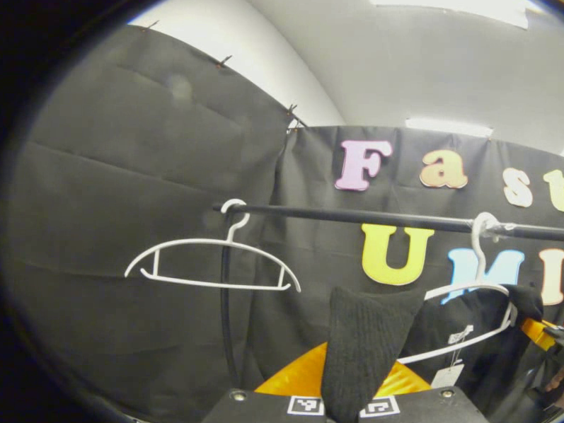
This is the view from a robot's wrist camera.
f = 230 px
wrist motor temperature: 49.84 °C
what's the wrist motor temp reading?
The wrist motor temperature reads 49.84 °C.

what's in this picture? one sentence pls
A wrist-camera view of a gripper with orange fingers and dark ribbed fabric at it, in front of a black rail with white hangers and a black backdrop with colorful letters.

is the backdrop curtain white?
No, the backdrop is black.

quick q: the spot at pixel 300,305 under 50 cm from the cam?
No

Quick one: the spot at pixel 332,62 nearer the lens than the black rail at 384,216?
No

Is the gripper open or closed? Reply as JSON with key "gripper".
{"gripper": "closed"}

